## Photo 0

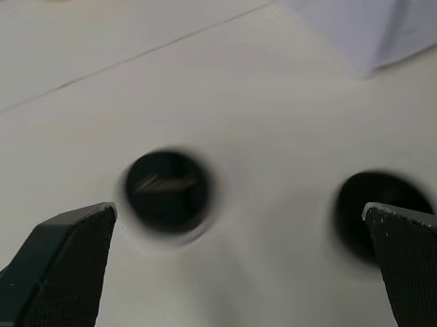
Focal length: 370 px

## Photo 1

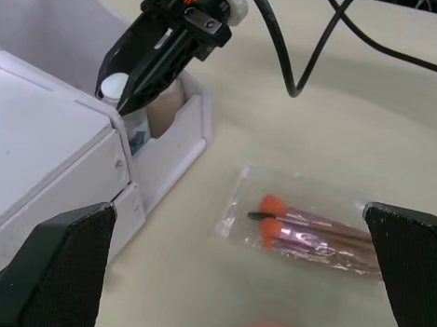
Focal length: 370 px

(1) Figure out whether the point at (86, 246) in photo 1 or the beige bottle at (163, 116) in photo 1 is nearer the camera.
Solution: The point at (86, 246) in photo 1.
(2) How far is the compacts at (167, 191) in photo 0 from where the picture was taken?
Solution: 202 millimetres.
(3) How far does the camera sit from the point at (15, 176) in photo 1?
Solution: 203 millimetres.
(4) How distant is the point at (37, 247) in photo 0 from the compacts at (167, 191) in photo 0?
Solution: 136 millimetres.
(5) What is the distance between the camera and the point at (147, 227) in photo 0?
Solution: 207 millimetres.
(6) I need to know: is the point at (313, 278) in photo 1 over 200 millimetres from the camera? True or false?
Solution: True.
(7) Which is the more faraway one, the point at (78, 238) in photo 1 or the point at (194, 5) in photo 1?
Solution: The point at (194, 5) in photo 1.
